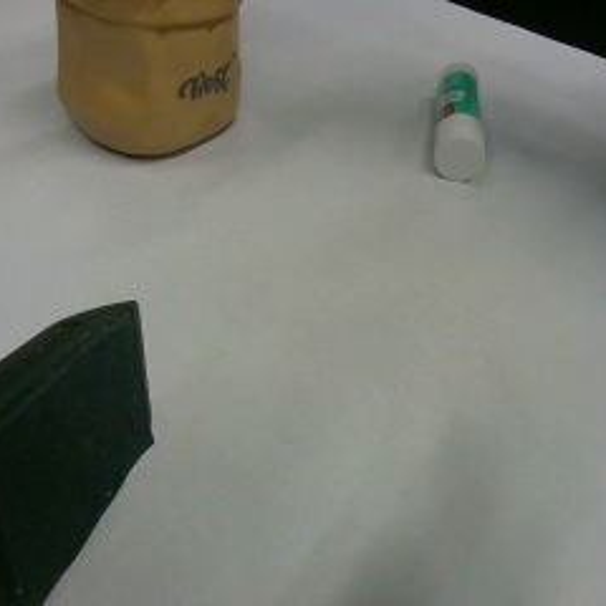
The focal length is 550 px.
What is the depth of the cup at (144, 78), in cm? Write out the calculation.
Actual size ≈ 7.8 cm
Endpoints: (59, 78), (238, 78)
Size in the image = 238 − 59 = 179 px
Depth = focal length × actual size ÷ size in the image = 550 × 7.8 ÷ 179 = 24.0 cm
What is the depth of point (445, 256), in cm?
24.3
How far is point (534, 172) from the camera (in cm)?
30.8
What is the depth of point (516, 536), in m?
0.160
